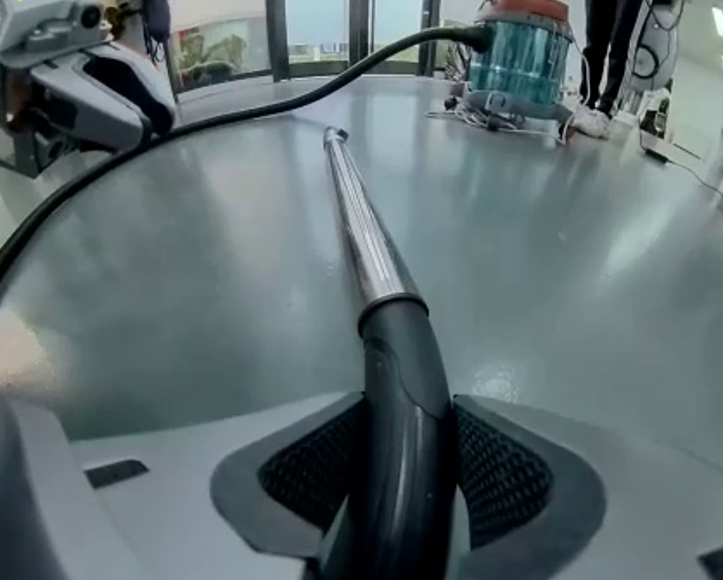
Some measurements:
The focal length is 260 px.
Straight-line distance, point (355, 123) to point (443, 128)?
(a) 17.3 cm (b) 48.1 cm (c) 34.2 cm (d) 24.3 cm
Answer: d
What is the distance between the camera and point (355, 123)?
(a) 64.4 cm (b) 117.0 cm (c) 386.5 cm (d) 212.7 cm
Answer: a
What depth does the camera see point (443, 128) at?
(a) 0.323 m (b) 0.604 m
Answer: b
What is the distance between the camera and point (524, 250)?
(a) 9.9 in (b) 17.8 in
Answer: a
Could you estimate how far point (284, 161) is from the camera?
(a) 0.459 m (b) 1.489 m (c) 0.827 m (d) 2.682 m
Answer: a
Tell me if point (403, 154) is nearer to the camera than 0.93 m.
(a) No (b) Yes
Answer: b
